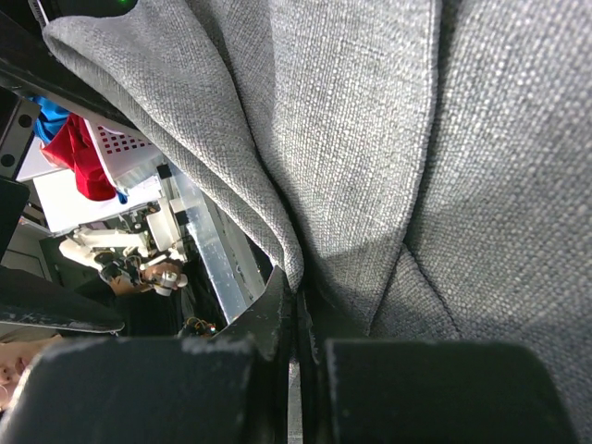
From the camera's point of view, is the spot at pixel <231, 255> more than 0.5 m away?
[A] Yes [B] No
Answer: B
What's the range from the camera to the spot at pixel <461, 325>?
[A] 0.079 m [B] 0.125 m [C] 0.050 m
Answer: A
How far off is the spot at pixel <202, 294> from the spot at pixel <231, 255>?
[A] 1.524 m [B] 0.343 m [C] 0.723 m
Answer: C
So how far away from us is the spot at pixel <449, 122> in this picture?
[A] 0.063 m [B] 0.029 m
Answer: A
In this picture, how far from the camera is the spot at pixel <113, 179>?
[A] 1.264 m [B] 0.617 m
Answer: B
